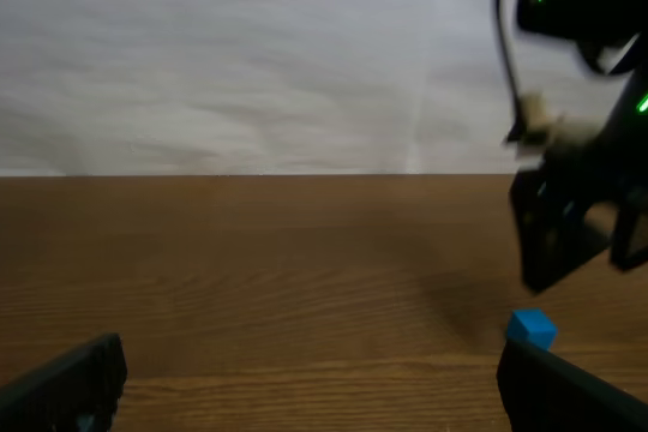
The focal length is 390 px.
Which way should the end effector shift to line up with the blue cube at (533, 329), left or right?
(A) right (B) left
A
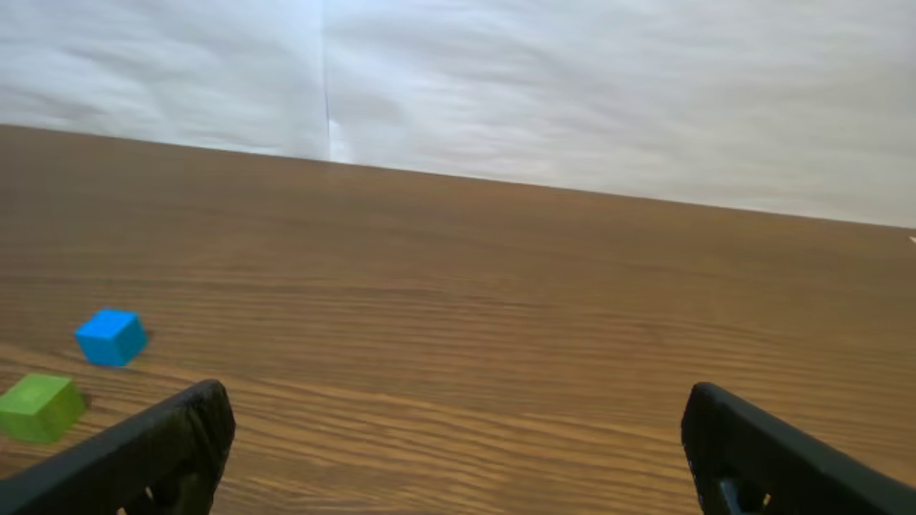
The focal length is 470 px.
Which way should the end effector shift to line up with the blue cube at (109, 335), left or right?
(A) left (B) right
A
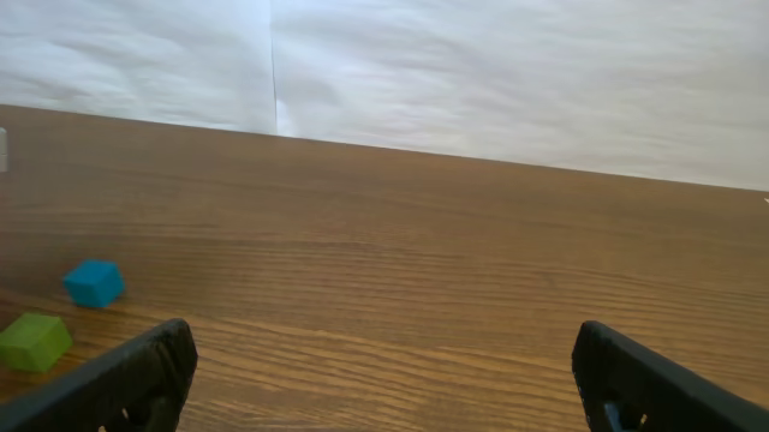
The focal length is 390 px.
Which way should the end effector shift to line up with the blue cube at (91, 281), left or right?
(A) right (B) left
B
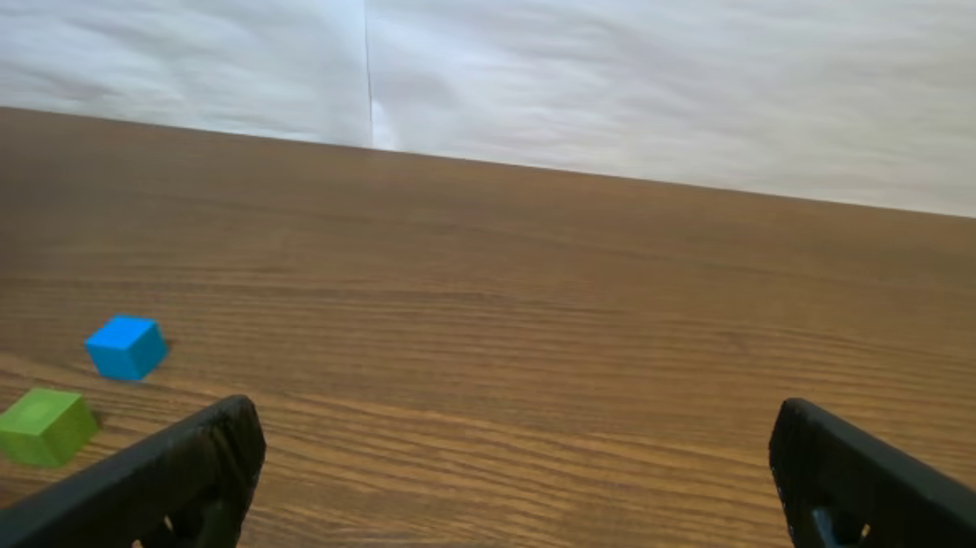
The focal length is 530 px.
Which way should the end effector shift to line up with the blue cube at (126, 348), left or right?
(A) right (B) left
B
